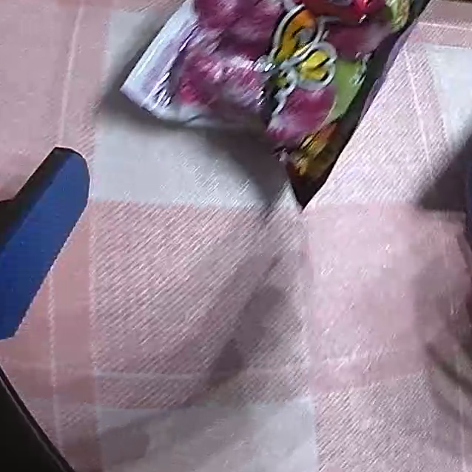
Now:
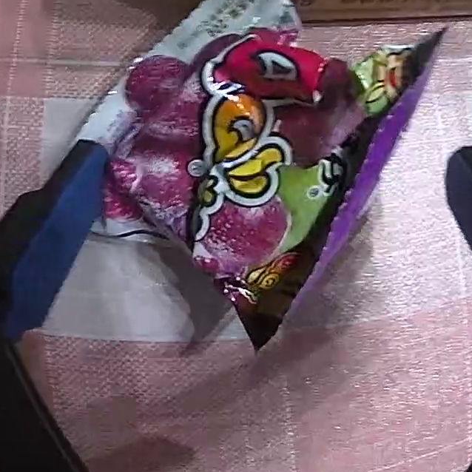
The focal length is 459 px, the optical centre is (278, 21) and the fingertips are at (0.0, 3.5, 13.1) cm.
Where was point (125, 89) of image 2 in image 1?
[193, 4]
